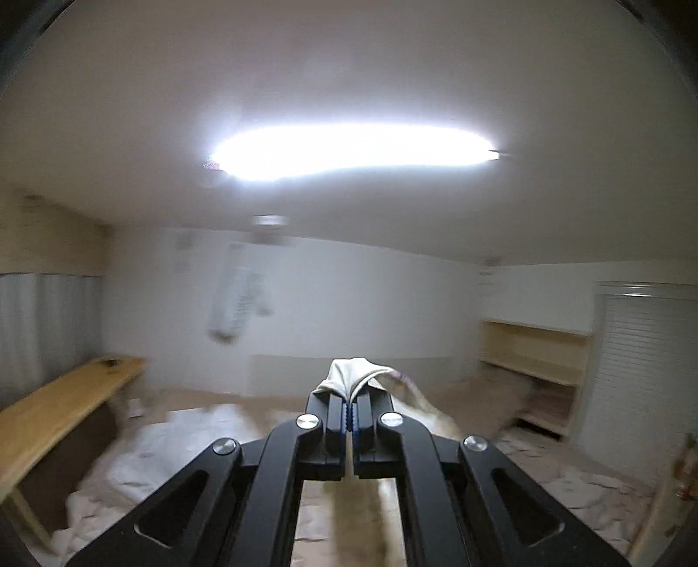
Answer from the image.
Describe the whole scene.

A black two-fingered gripper holds a pale cloth in a room with white walls and a bright, long light overhead. A wooden surface runs along the left, and open shelves stand on the right near a shuttered panel. Light-coloured fabric is spread across the lower part of the room, and the background is blurry.

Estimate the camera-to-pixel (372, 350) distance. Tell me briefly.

Approximately 141.2 centimeters.

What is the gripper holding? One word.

Cloth

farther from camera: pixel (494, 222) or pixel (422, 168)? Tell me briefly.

Pixel (494, 222) sits farther back.

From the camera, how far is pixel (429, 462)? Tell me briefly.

It's 6.2 centimeters away.

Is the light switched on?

Yes, it's on.

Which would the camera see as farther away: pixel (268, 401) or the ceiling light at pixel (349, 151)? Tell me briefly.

The more distant is pixel (268, 401).

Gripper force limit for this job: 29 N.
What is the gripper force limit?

The gripper force limit is 29 N.

